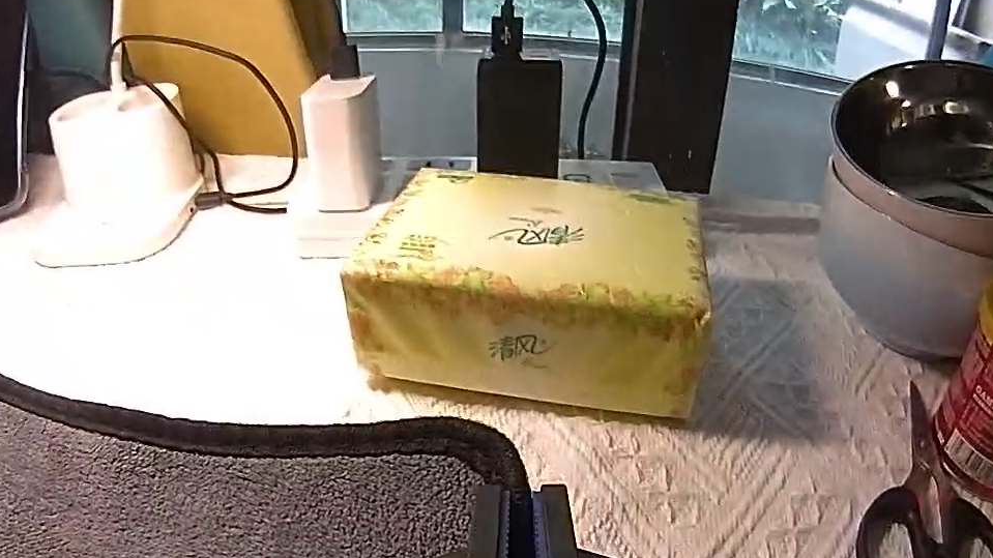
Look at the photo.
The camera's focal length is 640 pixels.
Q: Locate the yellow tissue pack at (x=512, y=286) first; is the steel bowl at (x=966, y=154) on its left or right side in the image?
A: Right.
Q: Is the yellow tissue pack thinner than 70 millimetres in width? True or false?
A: False.
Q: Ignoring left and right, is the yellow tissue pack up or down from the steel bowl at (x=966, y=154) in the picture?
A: Down.
